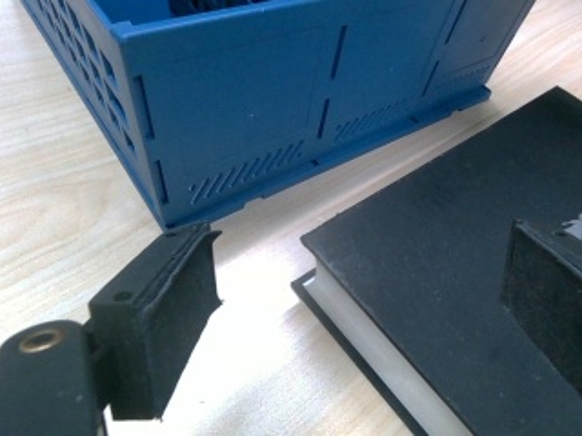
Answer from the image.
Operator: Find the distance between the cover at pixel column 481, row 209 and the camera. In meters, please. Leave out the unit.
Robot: 0.166
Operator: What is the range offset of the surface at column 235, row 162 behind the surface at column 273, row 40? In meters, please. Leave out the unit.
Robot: 0.037
